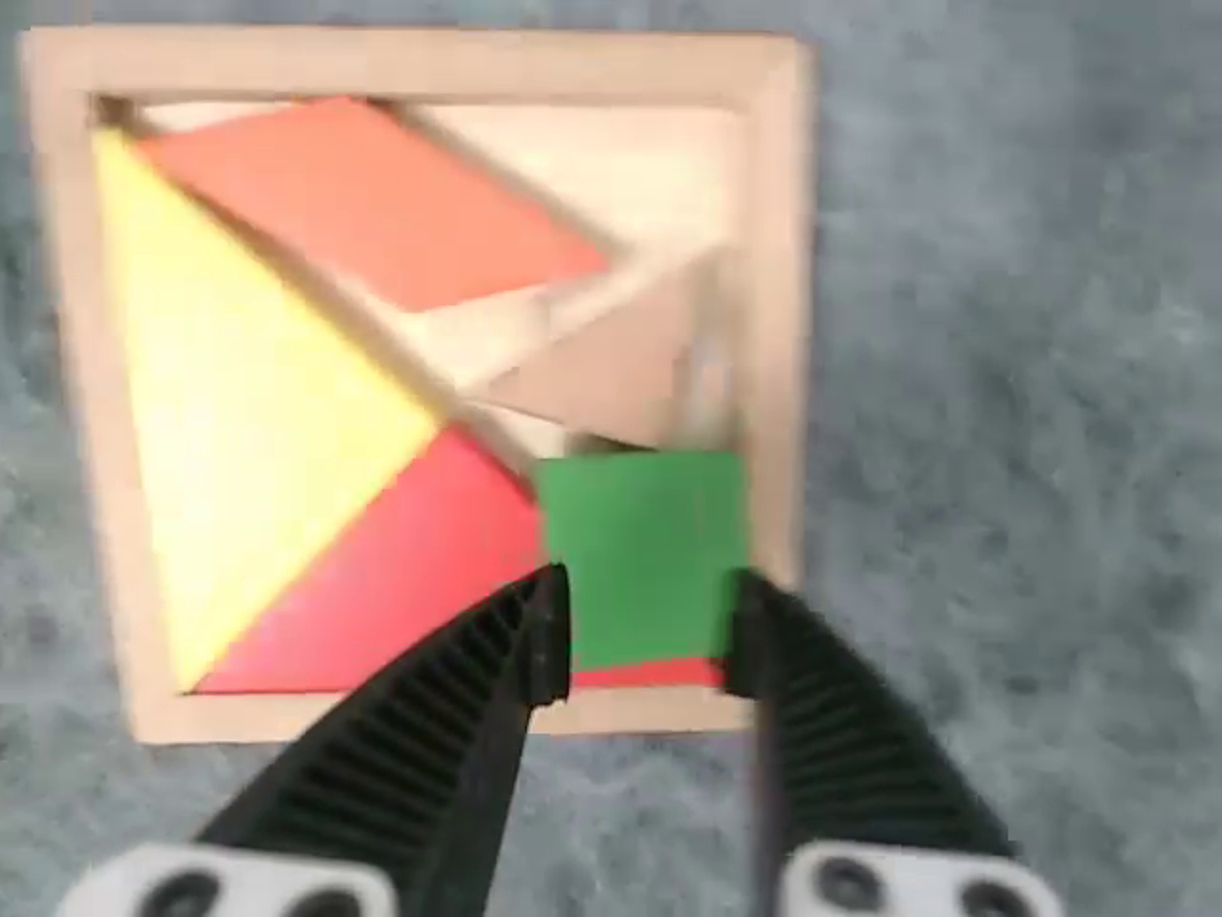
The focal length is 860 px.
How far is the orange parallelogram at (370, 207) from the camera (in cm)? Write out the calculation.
Actual size ≈ 2.7 cm
Endpoints: (336, 270), (415, 128)
Size in pixels = √((415 - 336)² + (270 - 128)²) = 162 px
Depth = focal length · actual size / size in pixels = 860 · 2.7 / 162 = 14.3 cm
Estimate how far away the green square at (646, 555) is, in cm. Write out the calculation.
Actual size ≈ 3.5 cm
Endpoints: (639, 453), (655, 661)
Size in pixels = √((655 - 639)² + (661 - 453)²) = 209 px
Depth = focal length · actual size / size in pixels = 860 · 3.5 / 209 = 14.4 cm
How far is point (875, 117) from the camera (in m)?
0.148
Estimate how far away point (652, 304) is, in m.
0.151
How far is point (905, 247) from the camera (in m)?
0.153
